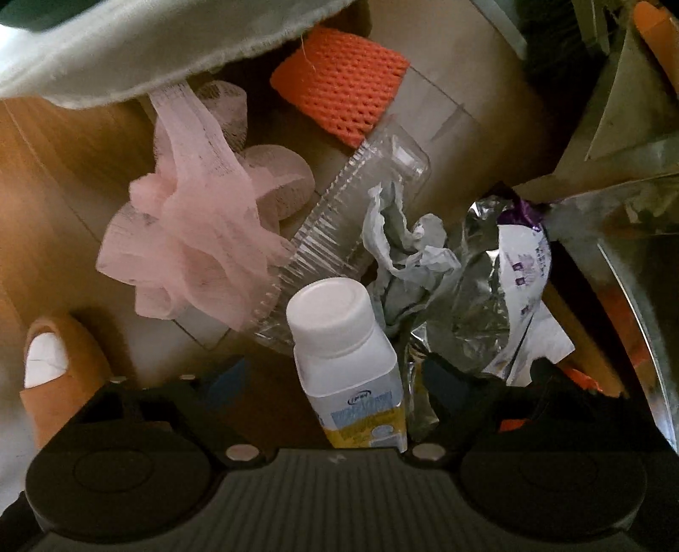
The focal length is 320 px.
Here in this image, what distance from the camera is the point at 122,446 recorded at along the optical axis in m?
0.05

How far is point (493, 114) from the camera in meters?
0.22

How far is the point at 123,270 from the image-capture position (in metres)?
0.14

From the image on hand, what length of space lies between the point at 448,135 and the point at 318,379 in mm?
205

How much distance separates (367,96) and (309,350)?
0.17 metres

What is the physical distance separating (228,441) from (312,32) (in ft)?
0.83

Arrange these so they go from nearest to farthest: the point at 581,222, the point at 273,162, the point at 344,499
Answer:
1. the point at 344,499
2. the point at 581,222
3. the point at 273,162

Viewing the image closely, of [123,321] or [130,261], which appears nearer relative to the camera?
[130,261]

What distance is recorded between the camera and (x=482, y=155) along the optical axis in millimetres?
223

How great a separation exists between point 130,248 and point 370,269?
0.466ft

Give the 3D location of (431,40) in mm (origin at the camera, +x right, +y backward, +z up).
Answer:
(85, -213, 216)

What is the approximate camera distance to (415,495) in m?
0.05

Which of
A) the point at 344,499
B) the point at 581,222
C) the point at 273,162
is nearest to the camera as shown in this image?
the point at 344,499

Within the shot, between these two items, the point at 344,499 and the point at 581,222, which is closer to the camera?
the point at 344,499

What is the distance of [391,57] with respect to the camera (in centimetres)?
18.9

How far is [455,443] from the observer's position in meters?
0.06

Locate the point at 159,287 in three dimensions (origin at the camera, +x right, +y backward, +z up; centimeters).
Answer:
(-9.5, -15.3, -0.2)

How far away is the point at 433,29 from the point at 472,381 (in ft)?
0.96

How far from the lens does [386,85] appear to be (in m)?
0.19

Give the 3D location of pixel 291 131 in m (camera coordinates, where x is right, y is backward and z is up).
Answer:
(-0.032, -0.209, 0.109)

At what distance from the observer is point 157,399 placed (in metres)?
0.08

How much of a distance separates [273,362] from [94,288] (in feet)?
0.54

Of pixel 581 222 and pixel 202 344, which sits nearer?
pixel 581 222
